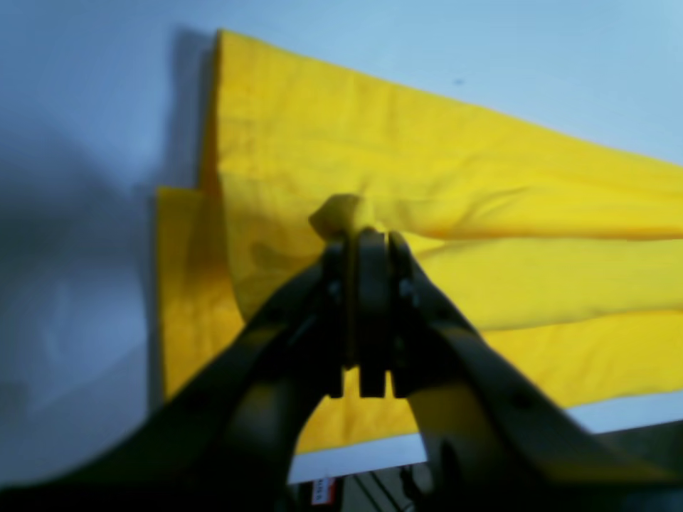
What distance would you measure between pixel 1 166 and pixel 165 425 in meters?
0.176

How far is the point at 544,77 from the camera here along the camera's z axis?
26.5 cm

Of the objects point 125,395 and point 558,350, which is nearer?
point 125,395

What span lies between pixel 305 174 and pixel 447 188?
0.294 feet

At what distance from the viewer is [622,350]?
0.923 ft

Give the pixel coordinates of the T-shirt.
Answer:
[538,278]

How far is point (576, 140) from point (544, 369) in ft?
0.543

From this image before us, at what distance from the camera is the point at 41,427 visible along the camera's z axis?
17.5 cm

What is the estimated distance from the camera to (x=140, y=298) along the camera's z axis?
0.186 m

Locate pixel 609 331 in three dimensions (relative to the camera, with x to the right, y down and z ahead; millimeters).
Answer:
(199, 56, 275)

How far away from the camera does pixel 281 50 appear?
20.3 centimetres

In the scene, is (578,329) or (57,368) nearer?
(57,368)

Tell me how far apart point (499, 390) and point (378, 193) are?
17.3cm

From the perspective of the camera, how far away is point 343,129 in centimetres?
21.7

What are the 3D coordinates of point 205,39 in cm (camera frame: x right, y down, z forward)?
(-6.7, -10.7, 19.5)

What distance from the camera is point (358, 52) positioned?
22.2 centimetres

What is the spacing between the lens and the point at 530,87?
0.857 ft
